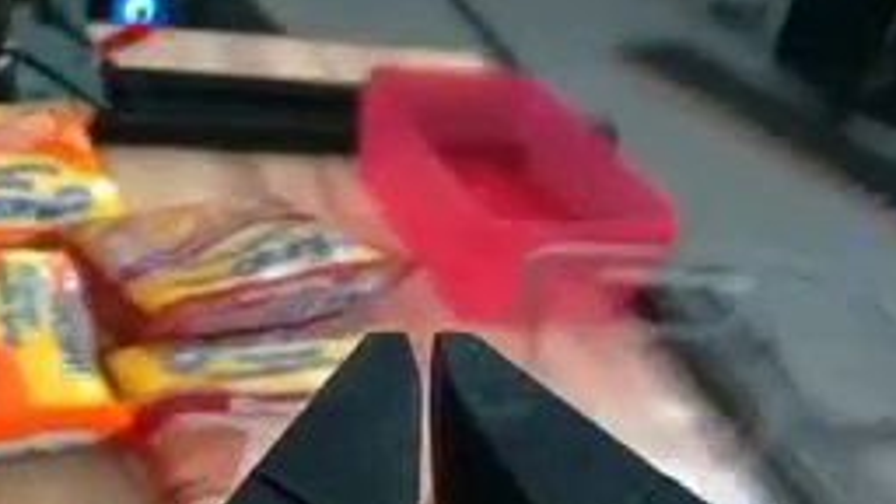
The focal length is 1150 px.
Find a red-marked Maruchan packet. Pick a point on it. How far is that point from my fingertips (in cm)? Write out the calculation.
Where the fingertips would meet: pixel (446, 395), depth ~ 10.9 cm
Red-marked Maruchan packet: pixel (208, 271), depth ~ 52.1 cm
Forward = object depth - fingertip depth = 52.1 - 10.9 = 41.2 cm
Right of the fingertips ~ -6.8 cm
Down from the fingertips ~ 1.4 cm
Total distance = sqrt(forward**2 + right**2 + down**2) = sqrt(41.2**2 + (-6.8)**2 + 1.4**2) = 41.8 cm
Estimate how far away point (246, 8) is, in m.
3.27
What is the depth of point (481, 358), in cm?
9.9
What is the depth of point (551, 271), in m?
0.58
